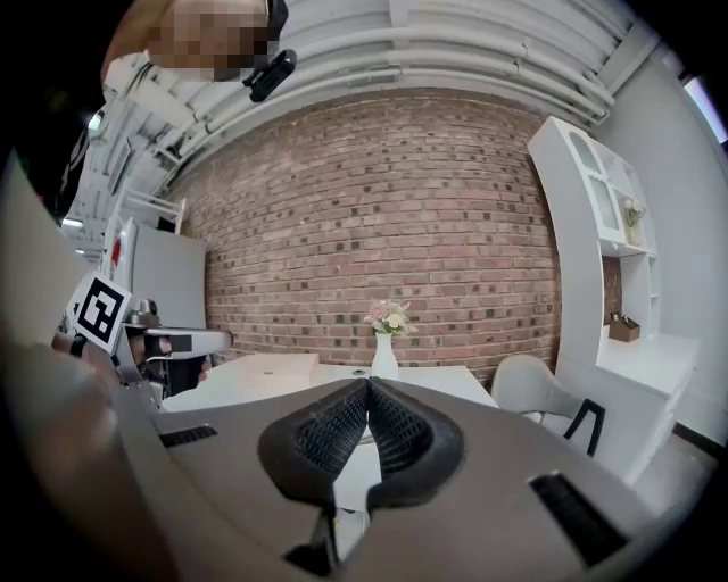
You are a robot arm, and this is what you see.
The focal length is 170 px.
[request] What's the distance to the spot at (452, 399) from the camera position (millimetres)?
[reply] 73 mm from the camera.
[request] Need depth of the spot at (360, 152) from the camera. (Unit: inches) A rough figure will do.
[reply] Close to 33 in.
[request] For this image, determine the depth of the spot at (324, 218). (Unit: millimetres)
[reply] The camera is 864 mm from the spot at (324, 218).
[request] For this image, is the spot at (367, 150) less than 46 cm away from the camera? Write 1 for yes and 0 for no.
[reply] 0
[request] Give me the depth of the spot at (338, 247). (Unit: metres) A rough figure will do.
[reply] Its depth is about 0.85 m.
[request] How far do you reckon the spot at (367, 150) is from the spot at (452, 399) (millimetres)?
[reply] 1162 mm
